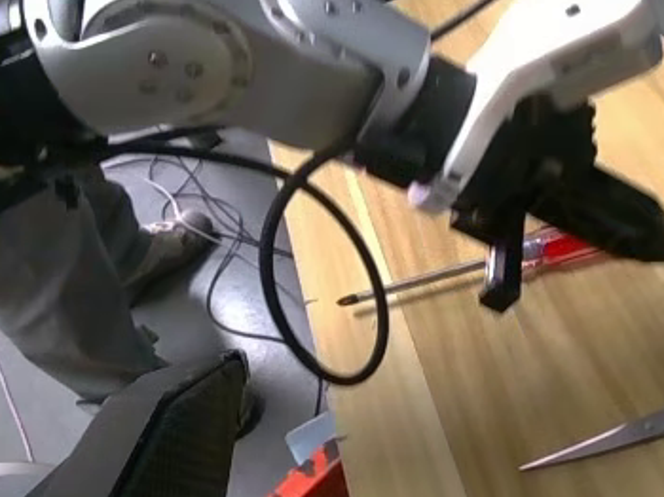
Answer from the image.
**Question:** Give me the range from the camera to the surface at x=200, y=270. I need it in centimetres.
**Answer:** ~144.9cm

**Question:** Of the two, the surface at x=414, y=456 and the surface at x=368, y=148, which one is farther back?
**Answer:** the surface at x=414, y=456

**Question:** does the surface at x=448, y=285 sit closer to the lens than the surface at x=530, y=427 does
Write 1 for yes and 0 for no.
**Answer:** 0

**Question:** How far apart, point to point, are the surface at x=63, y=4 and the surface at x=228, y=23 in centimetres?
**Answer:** ~5.4cm

